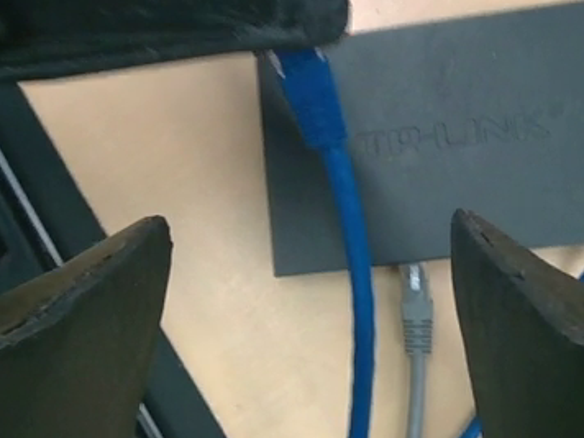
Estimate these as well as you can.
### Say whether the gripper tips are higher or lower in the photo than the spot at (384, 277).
Higher.

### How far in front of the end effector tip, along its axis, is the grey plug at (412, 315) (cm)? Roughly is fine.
~3 centimetres.

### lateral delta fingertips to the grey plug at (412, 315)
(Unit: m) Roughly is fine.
0.04 metres to the right.

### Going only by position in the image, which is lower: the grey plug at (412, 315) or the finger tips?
The grey plug at (412, 315).

